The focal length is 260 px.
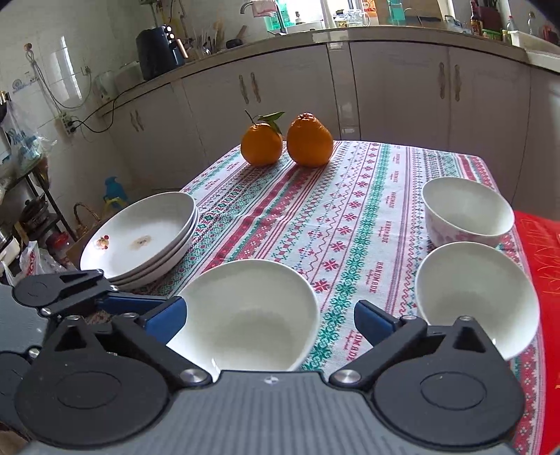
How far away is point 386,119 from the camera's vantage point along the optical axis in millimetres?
876

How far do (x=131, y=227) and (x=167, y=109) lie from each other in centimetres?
117.0

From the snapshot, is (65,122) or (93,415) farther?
(65,122)

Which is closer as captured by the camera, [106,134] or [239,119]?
[239,119]

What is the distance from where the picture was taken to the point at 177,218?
36.2 centimetres

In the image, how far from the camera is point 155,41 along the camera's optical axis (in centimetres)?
98.0

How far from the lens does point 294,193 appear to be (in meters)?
0.381

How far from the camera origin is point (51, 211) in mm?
1129

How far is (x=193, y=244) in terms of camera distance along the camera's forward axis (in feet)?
1.111

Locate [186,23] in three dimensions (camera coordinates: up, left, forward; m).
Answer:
(1.469, 0.577, 1.233)

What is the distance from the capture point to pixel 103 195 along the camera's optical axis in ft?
5.116

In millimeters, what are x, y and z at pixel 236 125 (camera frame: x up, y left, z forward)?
(556, 170, 1168)

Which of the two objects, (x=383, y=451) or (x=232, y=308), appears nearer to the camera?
(x=383, y=451)

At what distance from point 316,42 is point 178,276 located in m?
0.947

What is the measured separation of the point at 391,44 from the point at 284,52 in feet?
1.384

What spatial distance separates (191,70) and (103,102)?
896 mm

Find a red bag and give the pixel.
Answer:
(539, 259)

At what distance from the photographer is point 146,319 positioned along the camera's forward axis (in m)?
0.100
